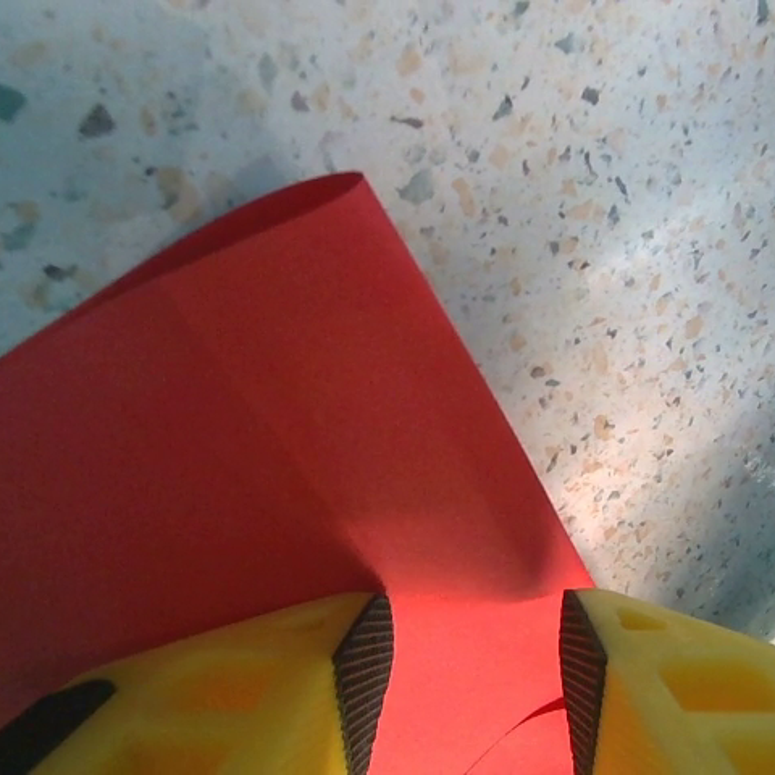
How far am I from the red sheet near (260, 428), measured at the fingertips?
~4.4 cm

